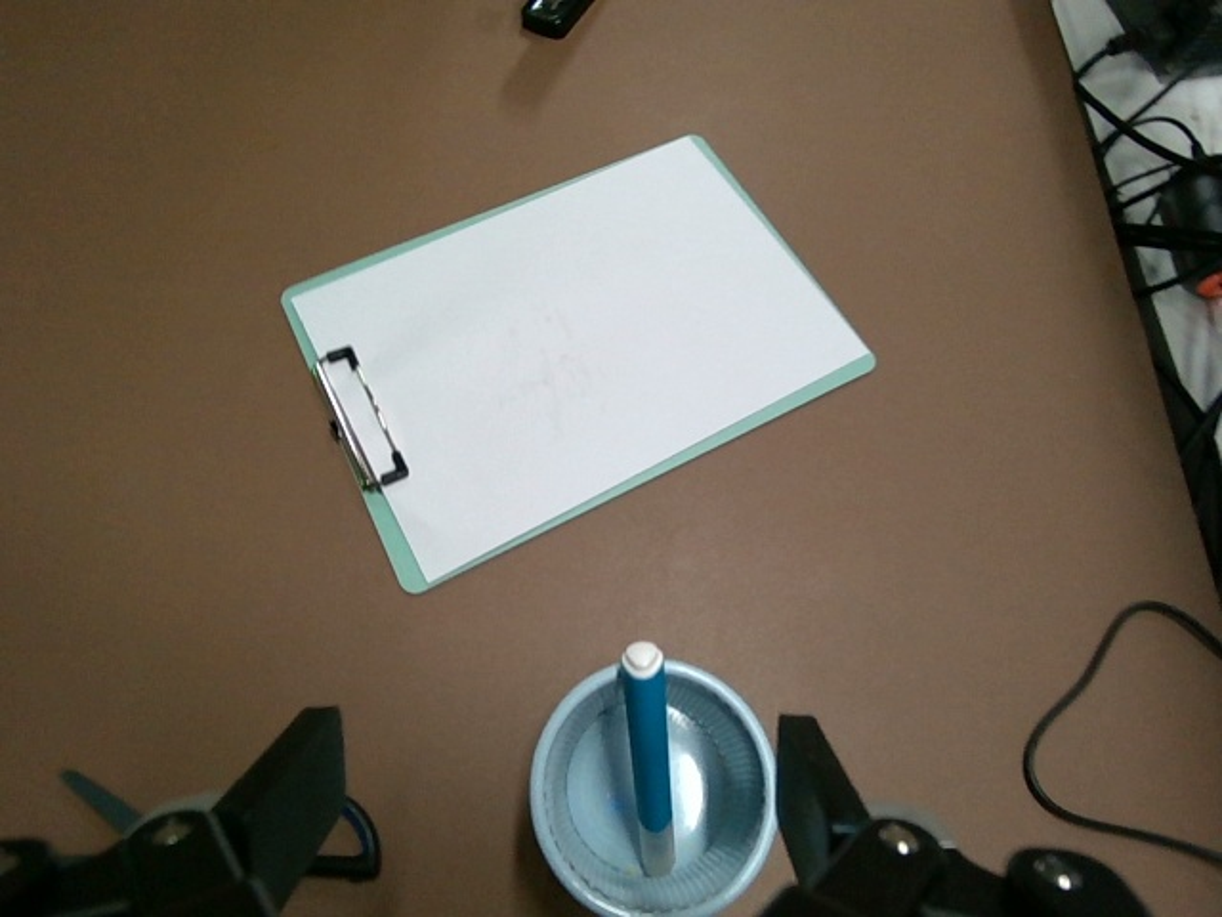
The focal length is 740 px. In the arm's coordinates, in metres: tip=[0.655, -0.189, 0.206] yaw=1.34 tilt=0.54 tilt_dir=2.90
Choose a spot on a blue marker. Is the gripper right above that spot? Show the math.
Blue marker: pixel (642, 673)
Spot straight below the gripper: (589, 764)
Gap right in the image ~ 0.022 m
Gap up in the image ~ 0.026 m
Image right, in the arm's axes = (cos(yaw), sin(yaw)) = (cos(1.34), sin(1.34)) = (0.229, 0.973)
Image up, in the arm's axes = (-sin(yaw), cos(yaw)) = (-0.973, 0.229)
Move = gap right * image right + gap up * image up = 0.022 * (0.229, 0.973) + 0.026 * (-0.973, 0.229) = (-0.020, 0.027) m
Target = tip + move = (0.655, -0.189) + (-0.020, 0.027) = (0.635, -0.162) m
Length of the move = sqrt((-0.020)**2 + 0.027**2) = 0.034 m
Lined up (within 0.02 m)? 0.034 >= 0.02, so no
